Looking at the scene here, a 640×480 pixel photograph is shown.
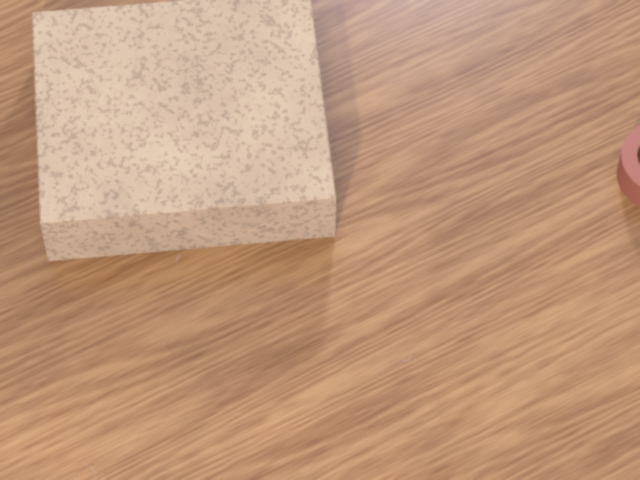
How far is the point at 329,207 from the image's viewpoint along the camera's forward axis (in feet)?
3.47

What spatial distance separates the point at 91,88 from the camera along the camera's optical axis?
1.08 meters

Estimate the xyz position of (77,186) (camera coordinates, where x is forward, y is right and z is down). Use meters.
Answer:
(1.053, -0.127, -0.028)

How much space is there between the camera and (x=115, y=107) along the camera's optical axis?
1.08 m

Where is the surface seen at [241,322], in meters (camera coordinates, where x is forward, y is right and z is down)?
(1.059, -0.041, 0.044)

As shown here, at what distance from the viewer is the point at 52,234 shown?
3.455ft

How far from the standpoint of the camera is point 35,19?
110.7 centimetres

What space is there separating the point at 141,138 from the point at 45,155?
5.2 cm

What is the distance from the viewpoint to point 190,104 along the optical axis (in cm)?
108.0

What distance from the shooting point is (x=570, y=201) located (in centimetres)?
109.8

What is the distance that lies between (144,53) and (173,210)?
0.10m

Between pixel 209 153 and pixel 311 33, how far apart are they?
9.5cm

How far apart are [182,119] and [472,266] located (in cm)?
17.5

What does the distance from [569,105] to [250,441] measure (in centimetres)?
27.3

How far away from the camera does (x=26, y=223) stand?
42.88 inches

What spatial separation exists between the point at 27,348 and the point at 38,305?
0.085 ft

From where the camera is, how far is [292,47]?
109.9 centimetres

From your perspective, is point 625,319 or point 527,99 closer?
point 625,319

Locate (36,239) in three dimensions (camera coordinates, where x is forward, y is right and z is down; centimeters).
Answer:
(108.4, -15.3, 0.0)
